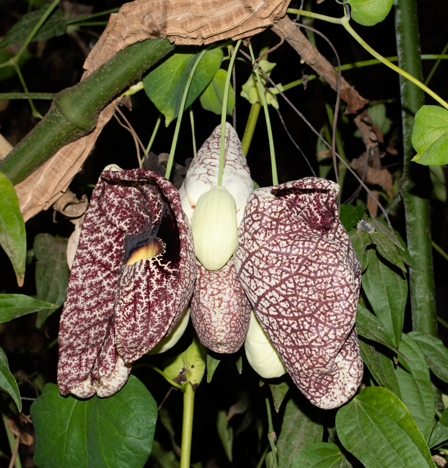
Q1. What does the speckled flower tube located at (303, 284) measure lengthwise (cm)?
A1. 11.8 centimeters

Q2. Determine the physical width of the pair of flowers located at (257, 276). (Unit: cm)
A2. 15.3 centimeters

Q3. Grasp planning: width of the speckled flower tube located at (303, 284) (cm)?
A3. 5.8 centimeters

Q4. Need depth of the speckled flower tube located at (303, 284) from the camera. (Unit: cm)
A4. 34.1 centimeters

